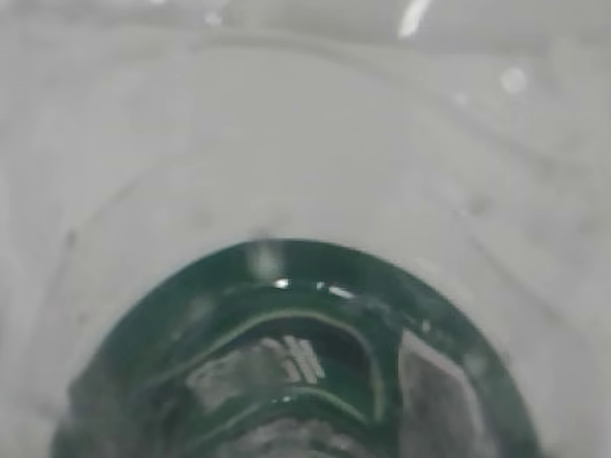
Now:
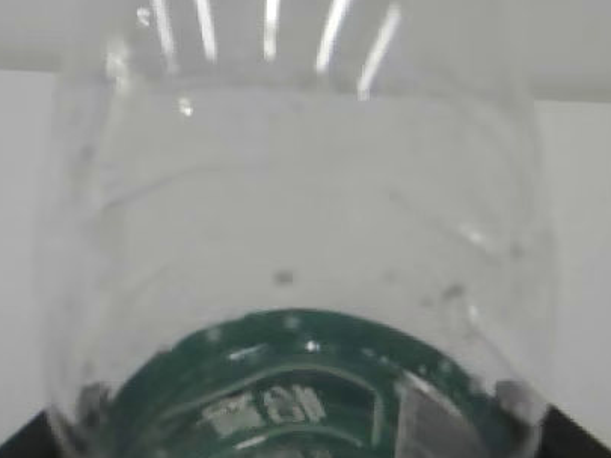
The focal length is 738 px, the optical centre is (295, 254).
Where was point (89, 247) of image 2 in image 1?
[17, 187]
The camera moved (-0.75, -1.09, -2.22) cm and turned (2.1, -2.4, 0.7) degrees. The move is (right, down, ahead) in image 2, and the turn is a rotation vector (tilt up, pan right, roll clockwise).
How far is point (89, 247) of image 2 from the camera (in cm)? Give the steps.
In image 1: (17, 187)
Lens distortion: small
Without the rotation = (17, 187) rotated by (-2.1, 2.4, -0.7) degrees = (52, 218)
Parallax in x = 52 - 89 = -37 px
Pixels from centre = 52 - 295 = -243 px
Depth = (focal length * move right - pixels from centre * move ahead) / parallax = (738 * (-0.75) - (-243) * (-2.22)) / (-37) = (-553.5 - 539.46) / (-37) = -1092.96 / (-37) = 29.5 cm
